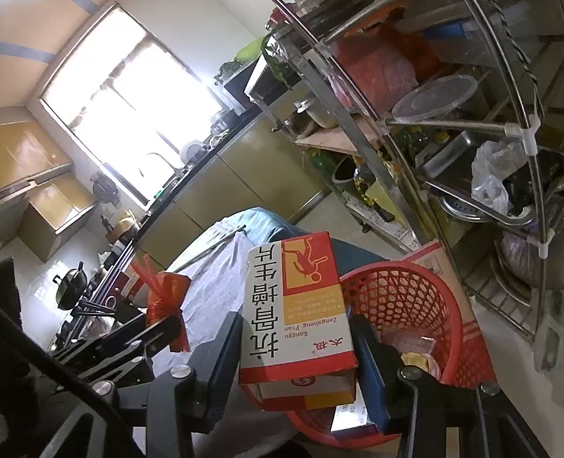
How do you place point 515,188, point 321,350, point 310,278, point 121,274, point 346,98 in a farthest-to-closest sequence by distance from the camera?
point 121,274
point 346,98
point 515,188
point 310,278
point 321,350

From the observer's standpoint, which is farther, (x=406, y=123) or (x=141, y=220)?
(x=141, y=220)

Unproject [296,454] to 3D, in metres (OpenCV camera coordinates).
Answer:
(0.017, 0.303, 0.284)

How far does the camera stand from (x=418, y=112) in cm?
38.9

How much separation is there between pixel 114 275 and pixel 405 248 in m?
1.50

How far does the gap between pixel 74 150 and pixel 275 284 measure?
2739 millimetres

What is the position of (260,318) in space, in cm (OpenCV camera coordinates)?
(-0.9, 3.8, 11.3)

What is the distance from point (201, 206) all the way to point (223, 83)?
0.95 meters

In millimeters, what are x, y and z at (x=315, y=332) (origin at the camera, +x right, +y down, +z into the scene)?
(13, 40, 102)

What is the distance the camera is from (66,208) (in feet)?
5.53

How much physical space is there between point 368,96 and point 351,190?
0.53 meters

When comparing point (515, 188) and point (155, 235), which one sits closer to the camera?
point (515, 188)

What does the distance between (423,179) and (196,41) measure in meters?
2.26

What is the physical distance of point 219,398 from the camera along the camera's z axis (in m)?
0.07

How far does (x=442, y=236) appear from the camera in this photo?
0.62m

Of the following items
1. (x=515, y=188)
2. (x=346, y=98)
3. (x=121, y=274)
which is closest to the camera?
(x=515, y=188)

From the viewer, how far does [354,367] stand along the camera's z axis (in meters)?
0.09

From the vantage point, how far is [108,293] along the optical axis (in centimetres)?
124.1

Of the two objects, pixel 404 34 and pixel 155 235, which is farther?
pixel 155 235

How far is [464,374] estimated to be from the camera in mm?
277

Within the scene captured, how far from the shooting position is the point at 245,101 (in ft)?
5.78

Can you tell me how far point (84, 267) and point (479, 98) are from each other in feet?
8.37

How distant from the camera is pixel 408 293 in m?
0.35
